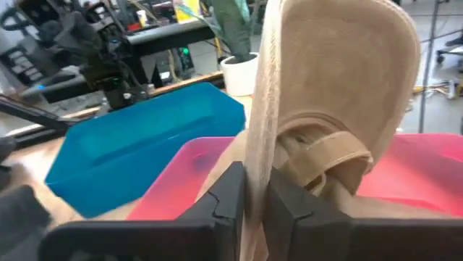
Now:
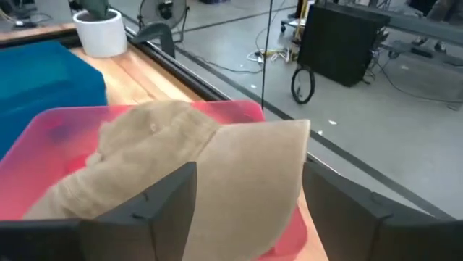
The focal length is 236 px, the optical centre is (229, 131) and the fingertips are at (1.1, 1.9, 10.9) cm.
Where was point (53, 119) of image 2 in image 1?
[197, 148]
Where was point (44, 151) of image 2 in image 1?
[185, 179]
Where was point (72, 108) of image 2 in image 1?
[214, 136]
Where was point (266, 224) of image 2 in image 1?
out of view
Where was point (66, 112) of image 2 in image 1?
[208, 140]
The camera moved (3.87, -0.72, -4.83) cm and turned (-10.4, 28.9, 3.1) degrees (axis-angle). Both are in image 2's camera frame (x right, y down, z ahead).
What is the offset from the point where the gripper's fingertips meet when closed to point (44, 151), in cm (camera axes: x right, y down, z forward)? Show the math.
Match in image 1: (185, 179)
Lens distortion: small
Without the rotation = (185, 179) rotated by (10.4, -28.9, -3.1) degrees = (40, 148)
Parallax in x = 40 - 44 = -4 px, too small to triangulate
Estimated depth: about 25.3 cm
Right of the camera: about -20.1 cm
Down from the camera: about 2.1 cm
Offset = (right, down, depth) - fingertips = (-20.1, 2.1, 25.3) - (1.1, 1.9, 10.9) = (-21.2, 0.2, 14.4) cm
Between the fingers? no
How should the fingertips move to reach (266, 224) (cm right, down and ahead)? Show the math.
Match in image 1: out of view, so can't triangulate
Estimated depth: about 13.7 cm
Right of the camera = (x - centre x) * depth / focal length = (266 - 229) * 13.7 / 236 = 2.1 cm
Down from the camera = (y - centre y) * depth / focal length = (224 - 131) * 13.7 / 236 = 5.4 cm
Offset = (right, down, depth) - fingertips = (2.1, 5.4, 13.7) - (1.1, 1.9, 10.9) = (1.0, 3.5, 2.8) cm
Between the fingers? no
